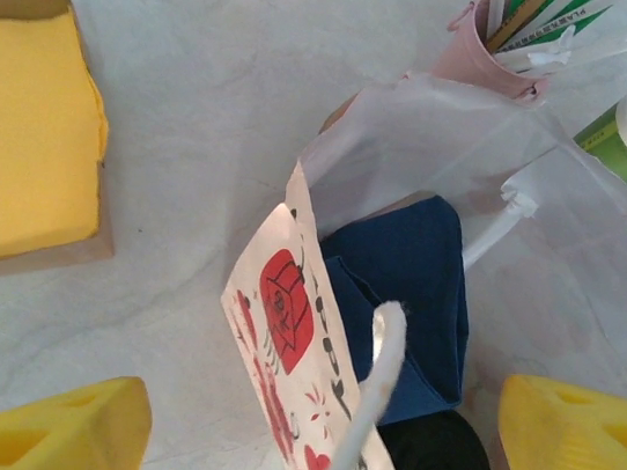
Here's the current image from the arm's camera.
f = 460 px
Looking through the camera, the lid at x=436, y=459 is about 25.7 centimeters away.
Looking through the camera, point x=604, y=375 is about 20.2 centimeters away.
Looking through the camera, point x=107, y=15 is about 42.7 centimeters away.
